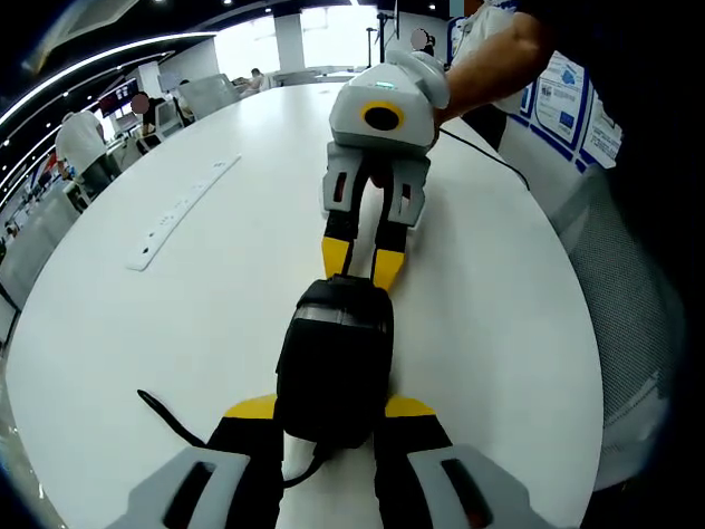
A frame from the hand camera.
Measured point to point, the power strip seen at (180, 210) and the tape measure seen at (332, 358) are 345 mm apart.
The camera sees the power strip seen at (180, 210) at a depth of 281 mm.
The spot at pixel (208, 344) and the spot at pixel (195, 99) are 1449 mm apart.
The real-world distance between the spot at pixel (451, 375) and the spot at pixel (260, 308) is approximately 159 mm.
